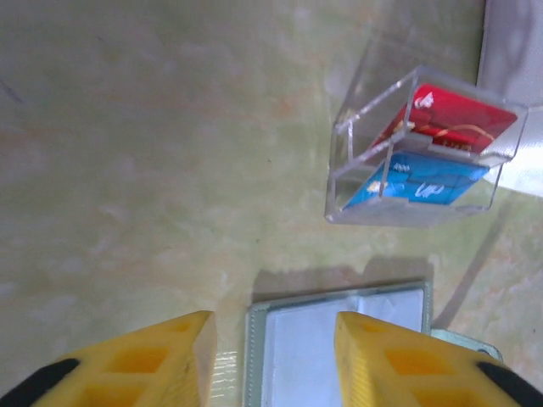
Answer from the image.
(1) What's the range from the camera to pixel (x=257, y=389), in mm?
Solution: About 194 millimeters
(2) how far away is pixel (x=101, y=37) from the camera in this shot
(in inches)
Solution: About 6.1 inches
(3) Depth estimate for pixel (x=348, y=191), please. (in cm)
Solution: About 22.2 centimeters
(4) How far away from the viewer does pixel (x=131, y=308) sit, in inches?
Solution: About 6.6 inches
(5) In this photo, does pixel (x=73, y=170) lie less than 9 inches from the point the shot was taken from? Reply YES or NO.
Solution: YES
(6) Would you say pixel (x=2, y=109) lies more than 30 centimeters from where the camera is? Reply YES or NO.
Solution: NO
